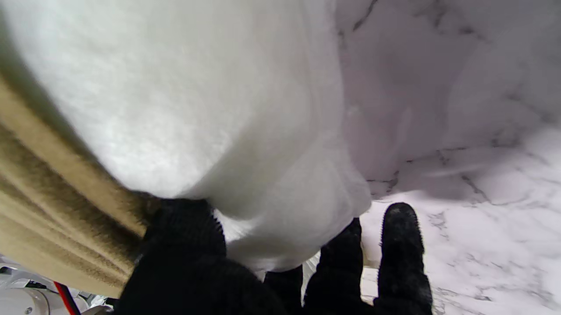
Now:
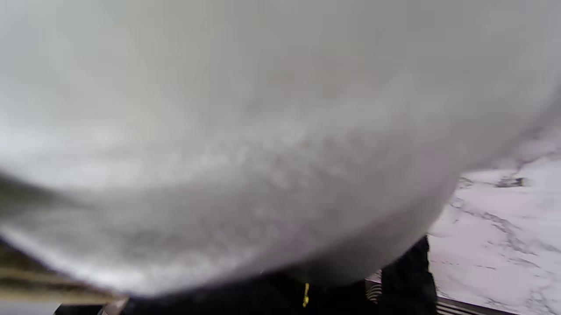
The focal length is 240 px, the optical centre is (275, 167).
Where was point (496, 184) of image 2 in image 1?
[474, 297]
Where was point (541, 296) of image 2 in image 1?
out of view
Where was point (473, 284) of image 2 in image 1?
out of view
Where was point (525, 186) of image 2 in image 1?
[494, 301]
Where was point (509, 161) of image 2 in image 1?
[472, 287]
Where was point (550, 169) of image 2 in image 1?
[501, 295]
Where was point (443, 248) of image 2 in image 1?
out of view
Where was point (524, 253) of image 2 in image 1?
out of view
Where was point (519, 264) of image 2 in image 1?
out of view
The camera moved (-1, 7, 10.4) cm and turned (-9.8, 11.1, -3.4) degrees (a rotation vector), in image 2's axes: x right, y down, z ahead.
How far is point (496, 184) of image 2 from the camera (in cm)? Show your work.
Match in image 1: (474, 297)
Lens distortion: small
With the camera's turn undone = (474, 297) rotated by (9.8, -11.1, 3.4) degrees = (390, 244)
Disparity in x = 390 − 496 = -106 px
Pixels from centre = 390 − 275 = 115 px
Depth = (focal length × move right − pixels from centre × move ahead) ÷ disparity = (240 × (-1) − 115 × 10.4) ÷ (-106) = (-240 − 1196) ÷ (-106) = -1436 ÷ (-106) = 13.5 cm
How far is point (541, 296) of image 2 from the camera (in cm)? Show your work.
Match in image 1: out of view, so can't triangulate
Depth ≈ 22.5 cm
